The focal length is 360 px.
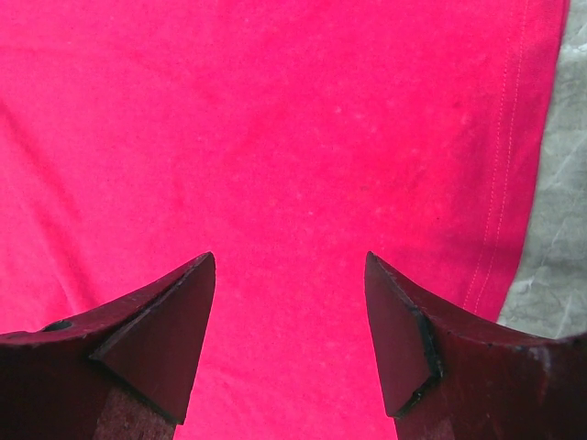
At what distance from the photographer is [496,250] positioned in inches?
8.02

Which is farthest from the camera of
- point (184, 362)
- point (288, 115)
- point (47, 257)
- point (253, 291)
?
point (47, 257)

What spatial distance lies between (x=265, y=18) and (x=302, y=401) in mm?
258

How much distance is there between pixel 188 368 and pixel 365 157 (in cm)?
15.3

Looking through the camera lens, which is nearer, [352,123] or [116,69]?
[352,123]

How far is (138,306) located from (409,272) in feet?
0.556

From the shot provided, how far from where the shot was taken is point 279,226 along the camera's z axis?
242 mm

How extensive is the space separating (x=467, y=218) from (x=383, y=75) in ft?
0.314

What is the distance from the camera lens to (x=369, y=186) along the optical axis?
0.220 m

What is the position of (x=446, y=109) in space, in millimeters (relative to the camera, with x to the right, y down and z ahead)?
(82, -61, 202)

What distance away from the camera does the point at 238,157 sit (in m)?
0.244

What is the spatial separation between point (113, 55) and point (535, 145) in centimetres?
28.5

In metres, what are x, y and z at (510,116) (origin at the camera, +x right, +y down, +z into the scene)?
(0.113, -0.055, 0.192)

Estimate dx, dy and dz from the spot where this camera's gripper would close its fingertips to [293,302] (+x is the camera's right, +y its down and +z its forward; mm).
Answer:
(0, 39, 97)

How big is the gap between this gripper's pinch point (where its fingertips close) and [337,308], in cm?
10.2

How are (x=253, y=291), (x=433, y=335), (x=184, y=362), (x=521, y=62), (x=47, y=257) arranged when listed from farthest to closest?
(x=47, y=257) → (x=253, y=291) → (x=521, y=62) → (x=184, y=362) → (x=433, y=335)

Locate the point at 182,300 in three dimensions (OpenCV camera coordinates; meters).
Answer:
(-0.036, 0.025, 0.110)

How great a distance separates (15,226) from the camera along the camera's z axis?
319 millimetres

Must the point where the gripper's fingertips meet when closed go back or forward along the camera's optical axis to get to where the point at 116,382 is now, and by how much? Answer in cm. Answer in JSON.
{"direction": "back", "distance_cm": 7.7}

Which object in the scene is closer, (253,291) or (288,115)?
(288,115)

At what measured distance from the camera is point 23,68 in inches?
11.45

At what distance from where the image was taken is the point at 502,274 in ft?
0.671

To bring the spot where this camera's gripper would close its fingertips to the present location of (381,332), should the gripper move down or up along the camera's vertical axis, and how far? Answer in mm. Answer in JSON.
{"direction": "down", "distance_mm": 18}

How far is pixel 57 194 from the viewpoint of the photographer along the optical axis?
0.975 ft

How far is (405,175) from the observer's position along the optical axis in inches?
8.38

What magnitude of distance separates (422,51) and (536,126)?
73 mm

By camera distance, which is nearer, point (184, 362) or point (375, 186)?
point (184, 362)
